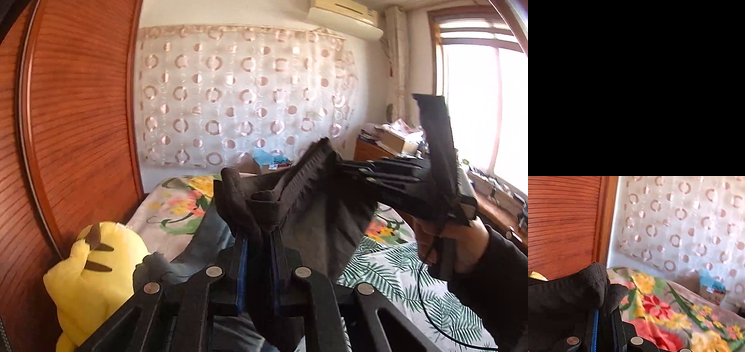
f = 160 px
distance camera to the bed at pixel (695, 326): 3 feet
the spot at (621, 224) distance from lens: 7 feet
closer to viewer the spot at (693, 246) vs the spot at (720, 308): the spot at (720, 308)
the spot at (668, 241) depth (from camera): 6 feet
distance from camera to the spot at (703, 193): 5 feet
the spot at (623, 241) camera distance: 7 feet
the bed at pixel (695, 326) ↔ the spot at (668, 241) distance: 4 feet
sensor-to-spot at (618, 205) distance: 7 feet
